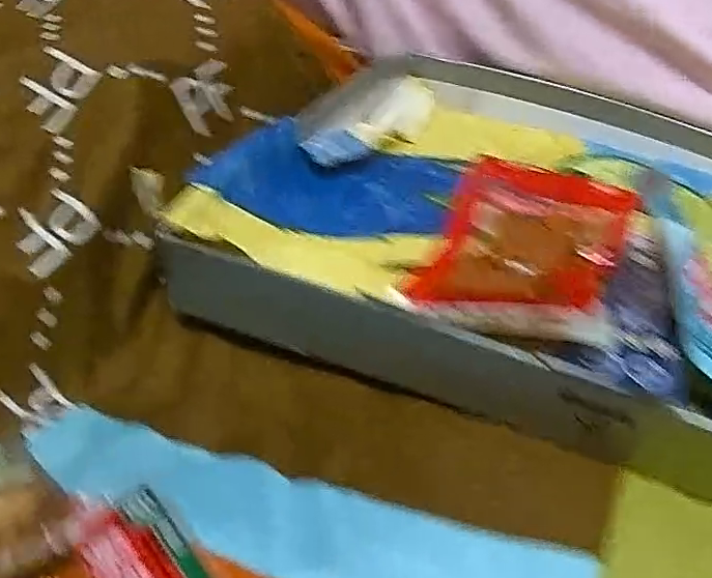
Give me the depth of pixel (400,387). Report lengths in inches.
10.7 in

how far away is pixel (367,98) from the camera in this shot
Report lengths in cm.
42.5 cm

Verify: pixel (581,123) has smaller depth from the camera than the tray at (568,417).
No

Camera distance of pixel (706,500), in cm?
22.6 cm

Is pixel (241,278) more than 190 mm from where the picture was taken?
Yes

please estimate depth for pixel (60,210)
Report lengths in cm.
27.9 cm

